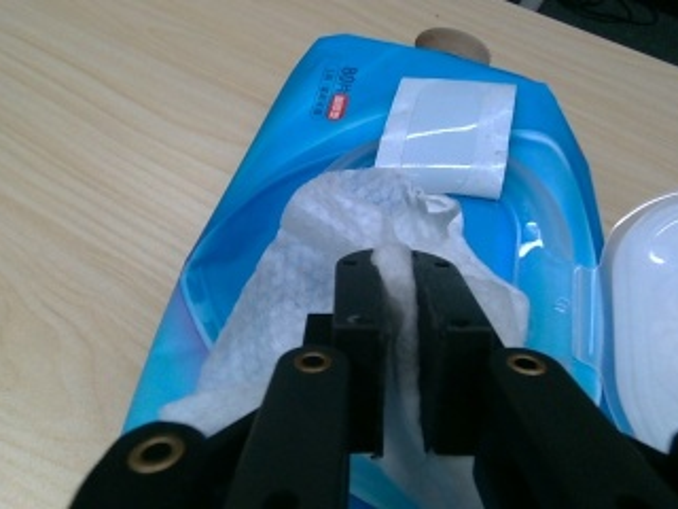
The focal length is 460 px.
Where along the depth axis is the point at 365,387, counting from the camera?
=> 73 millimetres
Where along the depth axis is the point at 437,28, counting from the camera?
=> 303 millimetres
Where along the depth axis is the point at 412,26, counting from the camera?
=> 301 millimetres
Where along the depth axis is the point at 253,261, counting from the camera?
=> 136 millimetres
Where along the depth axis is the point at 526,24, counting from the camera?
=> 316 millimetres
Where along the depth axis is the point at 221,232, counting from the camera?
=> 137 millimetres
